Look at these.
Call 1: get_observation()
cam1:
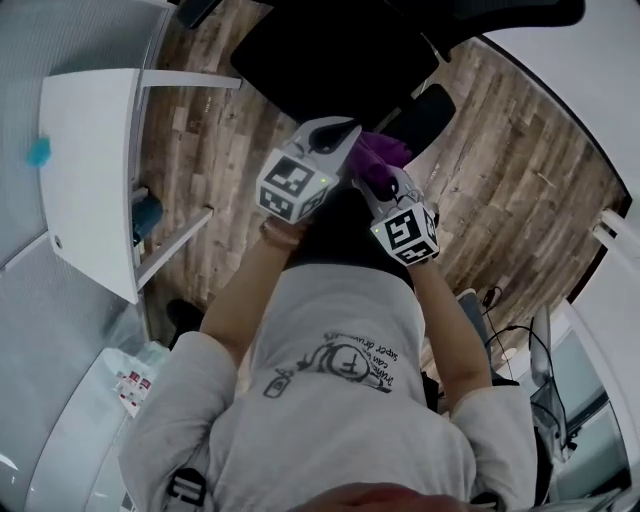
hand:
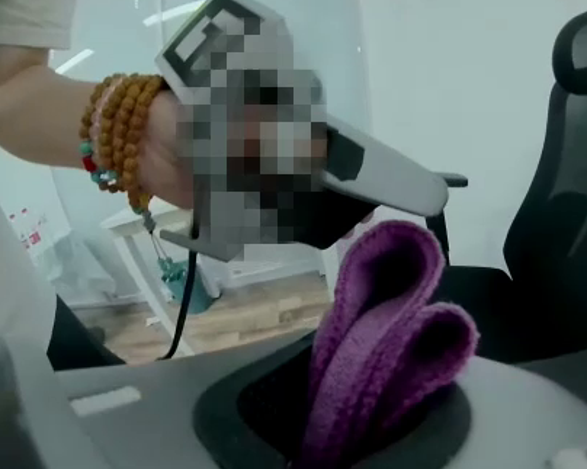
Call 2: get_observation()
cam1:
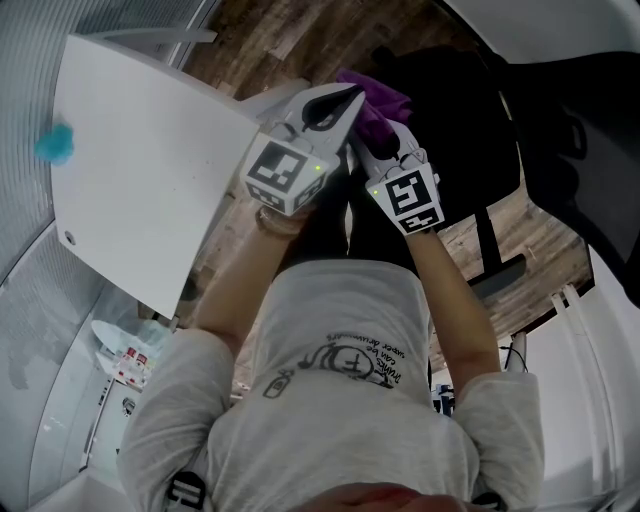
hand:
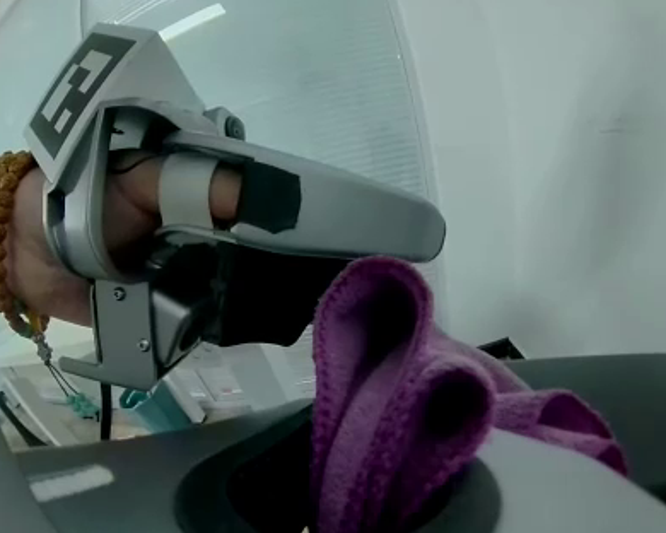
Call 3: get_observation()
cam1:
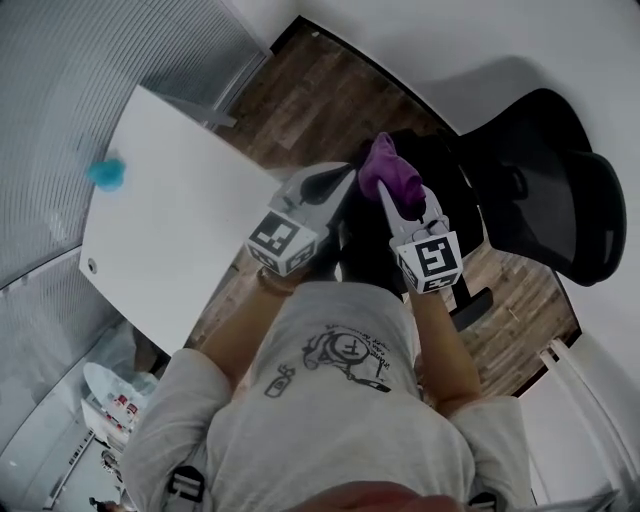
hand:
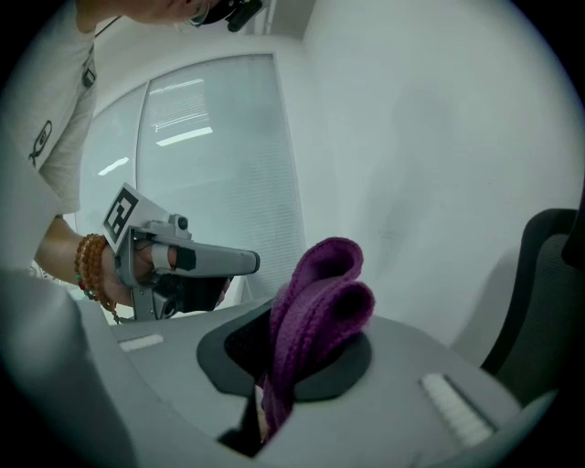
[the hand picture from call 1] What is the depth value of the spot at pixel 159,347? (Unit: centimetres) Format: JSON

{"estimate_cm": 135.5}

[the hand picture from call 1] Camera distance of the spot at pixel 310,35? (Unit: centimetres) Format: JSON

{"estimate_cm": 102.3}

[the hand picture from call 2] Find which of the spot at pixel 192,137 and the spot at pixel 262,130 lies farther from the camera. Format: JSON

{"estimate": "spot at pixel 262,130"}

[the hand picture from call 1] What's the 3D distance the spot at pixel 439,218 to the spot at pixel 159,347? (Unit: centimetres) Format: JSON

{"estimate_cm": 176.4}

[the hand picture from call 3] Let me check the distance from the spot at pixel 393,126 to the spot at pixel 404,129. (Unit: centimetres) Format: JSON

{"estimate_cm": 5.9}

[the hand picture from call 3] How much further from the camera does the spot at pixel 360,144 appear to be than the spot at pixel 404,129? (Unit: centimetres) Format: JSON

{"estimate_cm": 26.9}

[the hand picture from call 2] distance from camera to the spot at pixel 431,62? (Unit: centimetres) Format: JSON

{"estimate_cm": 67.0}

